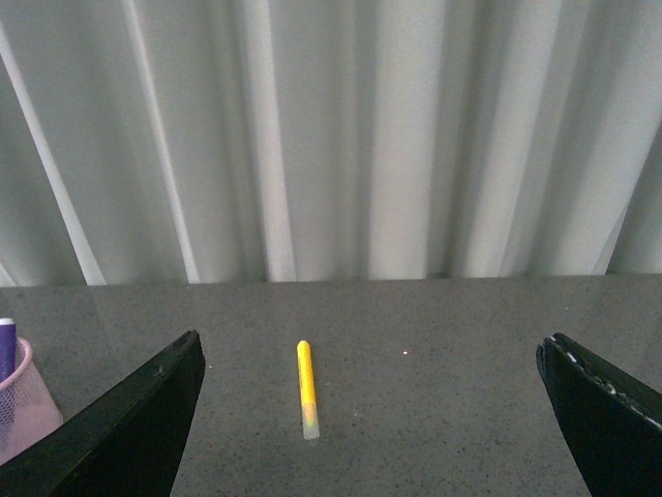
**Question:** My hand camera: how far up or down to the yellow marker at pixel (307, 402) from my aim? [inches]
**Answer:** Go 11.3 in down.

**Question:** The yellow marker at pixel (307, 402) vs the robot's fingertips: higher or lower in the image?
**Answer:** The yellow marker at pixel (307, 402) is lower in the image.

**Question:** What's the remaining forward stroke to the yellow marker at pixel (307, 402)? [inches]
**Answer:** 8.8 in along the approach axis.

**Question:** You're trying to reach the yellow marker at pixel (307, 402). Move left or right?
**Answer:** For the yellow marker at pixel (307, 402), it's left.

